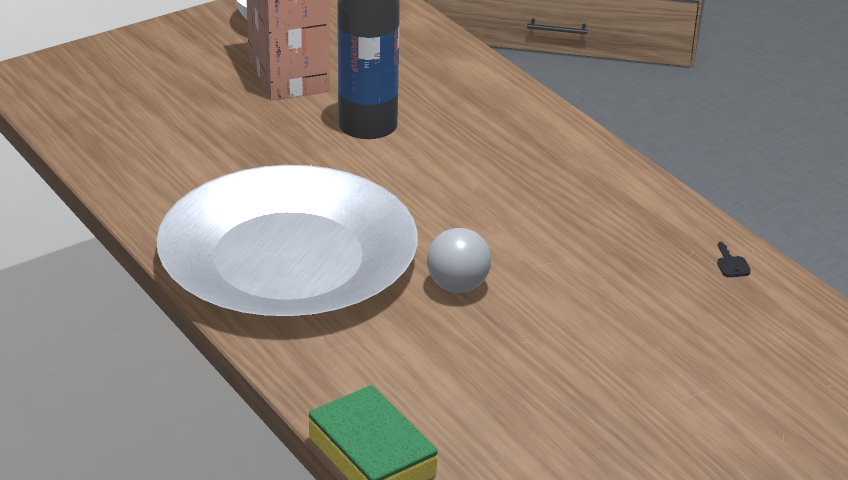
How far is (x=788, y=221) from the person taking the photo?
10.890 ft

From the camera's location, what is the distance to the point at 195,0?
2085mm

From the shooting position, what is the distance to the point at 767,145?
3.536 meters

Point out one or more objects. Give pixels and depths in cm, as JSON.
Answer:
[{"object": "ball", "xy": [459, 260], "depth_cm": 151.5}, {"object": "plate", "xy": [287, 240], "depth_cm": 160.3}]

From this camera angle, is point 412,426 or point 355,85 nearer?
point 412,426

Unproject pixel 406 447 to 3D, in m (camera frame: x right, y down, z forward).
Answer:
(-0.013, 0.159, 1.345)

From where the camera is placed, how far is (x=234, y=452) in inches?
99.20

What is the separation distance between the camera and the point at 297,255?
1.585m

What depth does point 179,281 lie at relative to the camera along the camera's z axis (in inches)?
59.64

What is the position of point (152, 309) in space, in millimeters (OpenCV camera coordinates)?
(-354, 91, 2291)

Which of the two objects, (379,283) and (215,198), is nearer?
(379,283)

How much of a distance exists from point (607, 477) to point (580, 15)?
2481 mm

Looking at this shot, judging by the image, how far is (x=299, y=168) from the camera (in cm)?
166.5

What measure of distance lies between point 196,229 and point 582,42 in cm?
228.9

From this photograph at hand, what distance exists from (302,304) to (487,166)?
291mm

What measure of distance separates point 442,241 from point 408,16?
50.7 cm

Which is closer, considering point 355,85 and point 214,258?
point 214,258

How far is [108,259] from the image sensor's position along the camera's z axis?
2206 mm
